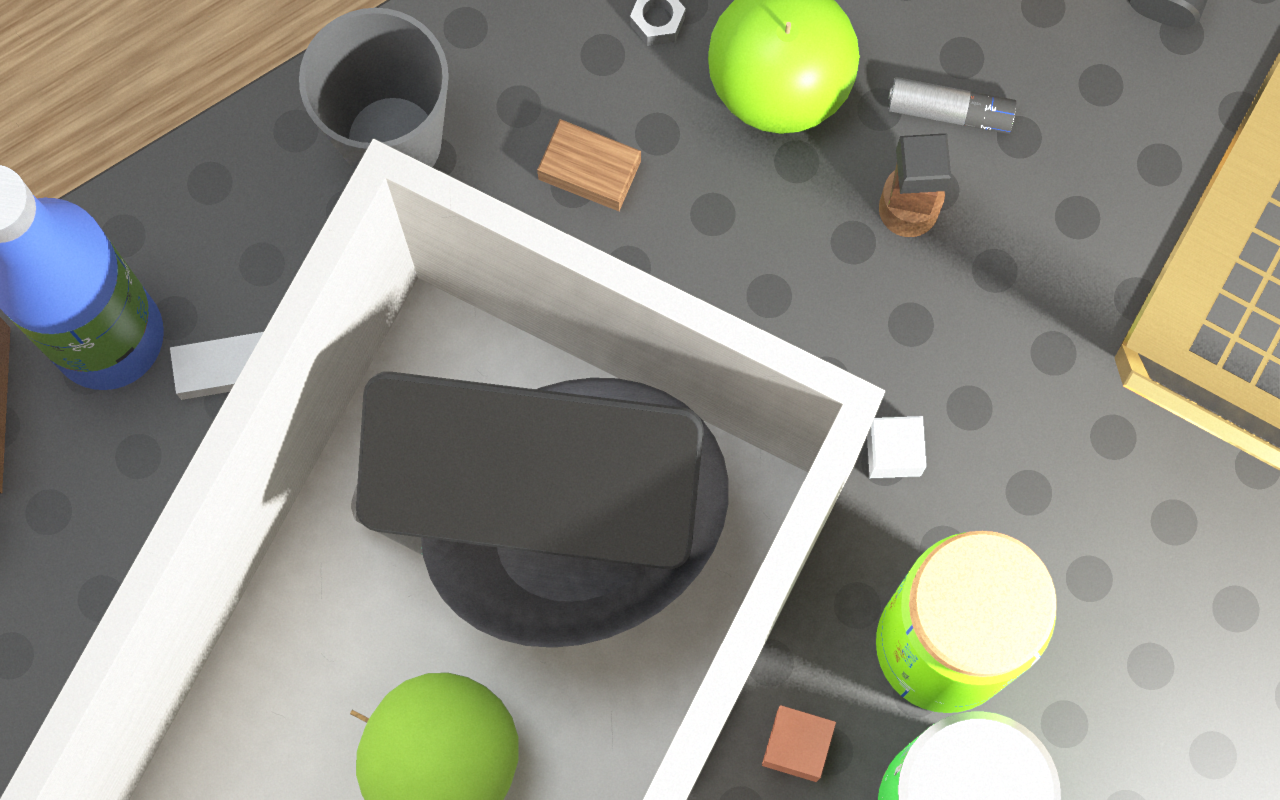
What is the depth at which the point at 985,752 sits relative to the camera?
1119 millimetres

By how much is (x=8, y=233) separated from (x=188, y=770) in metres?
0.31

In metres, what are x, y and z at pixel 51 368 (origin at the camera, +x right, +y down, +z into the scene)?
(-0.305, -0.016, 1.273)

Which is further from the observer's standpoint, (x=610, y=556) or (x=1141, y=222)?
(x=1141, y=222)

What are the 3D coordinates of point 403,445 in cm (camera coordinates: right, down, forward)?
(-11.0, 2.1, 114.0)

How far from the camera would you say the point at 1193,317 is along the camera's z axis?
126.7cm

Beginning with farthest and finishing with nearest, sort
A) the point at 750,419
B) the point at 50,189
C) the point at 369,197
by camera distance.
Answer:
the point at 50,189 > the point at 750,419 > the point at 369,197

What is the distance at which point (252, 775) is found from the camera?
122.3cm

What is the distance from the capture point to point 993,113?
1286mm

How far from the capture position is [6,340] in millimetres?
1269

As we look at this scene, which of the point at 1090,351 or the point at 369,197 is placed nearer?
the point at 369,197

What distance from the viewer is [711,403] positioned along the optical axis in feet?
4.00

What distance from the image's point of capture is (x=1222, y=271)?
1.27 metres

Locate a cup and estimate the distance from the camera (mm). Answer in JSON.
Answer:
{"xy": [376, 84], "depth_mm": 1286}

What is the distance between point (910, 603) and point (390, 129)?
397mm

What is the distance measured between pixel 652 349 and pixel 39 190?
3.163 ft

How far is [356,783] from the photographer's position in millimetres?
1222

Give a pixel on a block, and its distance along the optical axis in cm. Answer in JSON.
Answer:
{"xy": [923, 163], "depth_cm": 121.0}

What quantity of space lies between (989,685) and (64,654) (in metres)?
0.47
